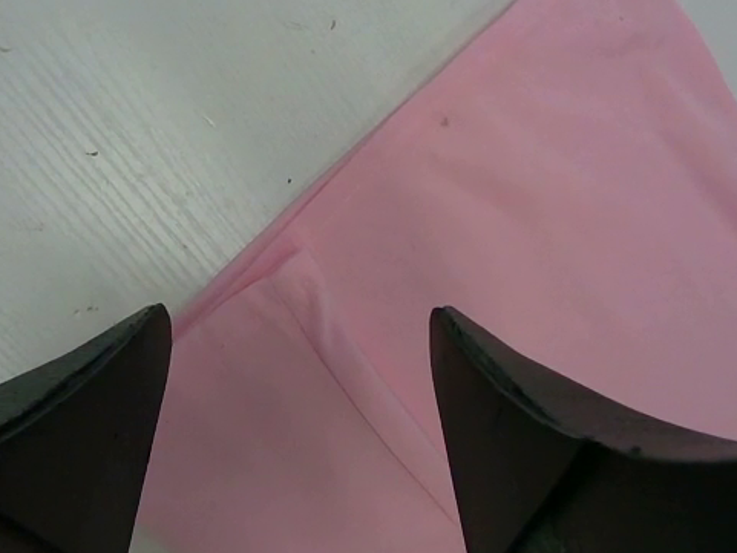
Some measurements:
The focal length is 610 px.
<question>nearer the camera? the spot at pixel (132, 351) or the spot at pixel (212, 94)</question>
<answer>Looks like the spot at pixel (132, 351).</answer>
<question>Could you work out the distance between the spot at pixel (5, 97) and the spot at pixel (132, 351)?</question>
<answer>13.9cm</answer>
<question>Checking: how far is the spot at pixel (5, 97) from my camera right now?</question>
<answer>19.8cm.</answer>
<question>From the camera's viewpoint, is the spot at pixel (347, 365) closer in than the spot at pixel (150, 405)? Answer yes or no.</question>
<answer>No</answer>
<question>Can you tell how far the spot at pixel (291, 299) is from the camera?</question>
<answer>Depth: 24.2cm.</answer>
